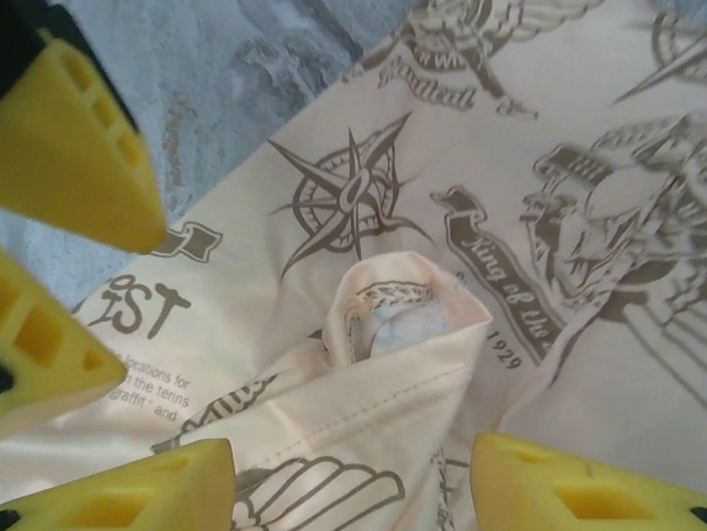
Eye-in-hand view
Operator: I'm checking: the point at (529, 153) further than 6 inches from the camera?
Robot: yep
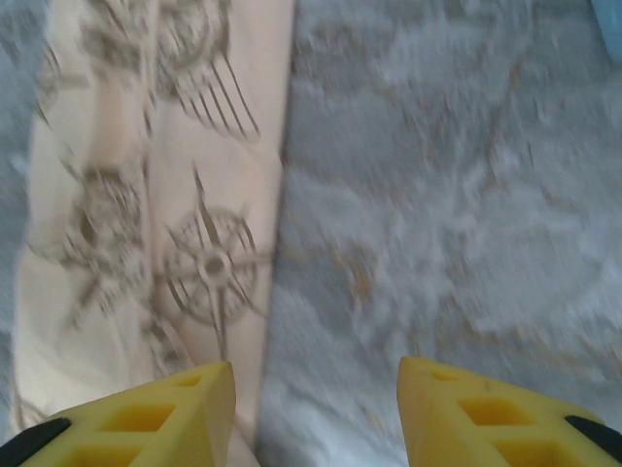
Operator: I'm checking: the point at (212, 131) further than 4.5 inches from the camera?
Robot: yep
